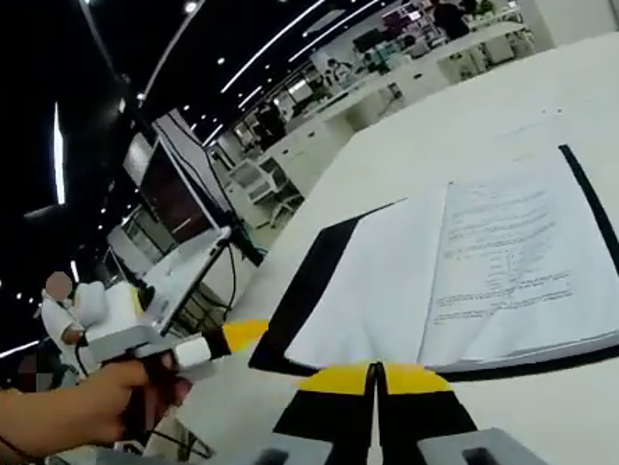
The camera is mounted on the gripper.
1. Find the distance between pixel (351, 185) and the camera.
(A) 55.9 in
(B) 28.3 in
B
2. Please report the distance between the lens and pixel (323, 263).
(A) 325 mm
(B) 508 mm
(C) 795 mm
B
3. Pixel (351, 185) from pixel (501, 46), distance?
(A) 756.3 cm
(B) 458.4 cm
B
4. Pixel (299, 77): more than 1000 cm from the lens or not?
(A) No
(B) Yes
A
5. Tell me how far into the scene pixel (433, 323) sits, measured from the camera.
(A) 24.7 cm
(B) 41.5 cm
A
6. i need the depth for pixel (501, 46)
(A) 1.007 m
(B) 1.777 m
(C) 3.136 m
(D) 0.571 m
C
